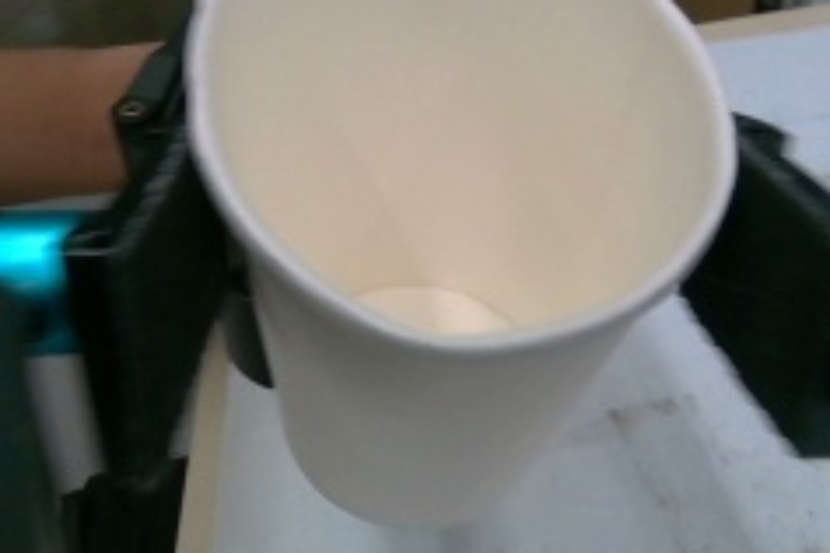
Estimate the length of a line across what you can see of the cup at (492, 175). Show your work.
True size: about 6.2 cm
Endpoints: (246, 254), (723, 102)
Size in pixels = sqrt((723 - 246)^2 + (254 - 102)^2) = 501 px
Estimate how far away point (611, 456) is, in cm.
25.0
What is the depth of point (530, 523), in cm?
23.2
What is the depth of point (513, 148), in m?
0.15
